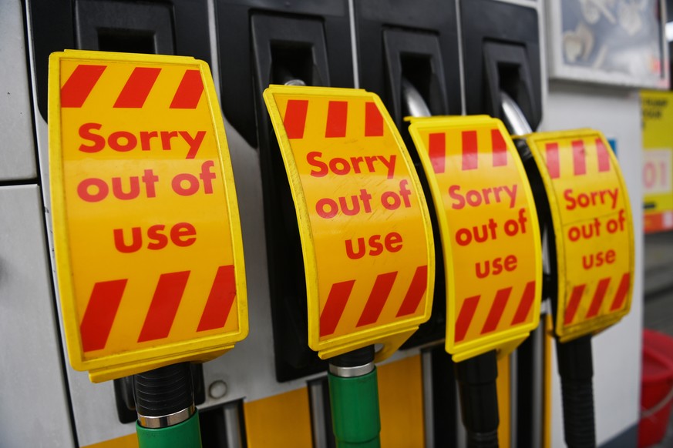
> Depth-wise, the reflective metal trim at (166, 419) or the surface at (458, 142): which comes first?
The reflective metal trim at (166, 419)
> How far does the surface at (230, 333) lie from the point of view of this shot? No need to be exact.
About 358 mm
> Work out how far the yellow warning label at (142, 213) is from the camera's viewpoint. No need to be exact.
About 340 mm
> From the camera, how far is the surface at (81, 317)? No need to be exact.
About 321 mm
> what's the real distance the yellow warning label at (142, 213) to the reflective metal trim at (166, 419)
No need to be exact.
About 161 mm
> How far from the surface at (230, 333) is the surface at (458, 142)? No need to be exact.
About 280 mm
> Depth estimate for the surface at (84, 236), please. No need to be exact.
About 324 mm
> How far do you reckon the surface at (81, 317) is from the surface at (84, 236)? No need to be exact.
About 54 mm
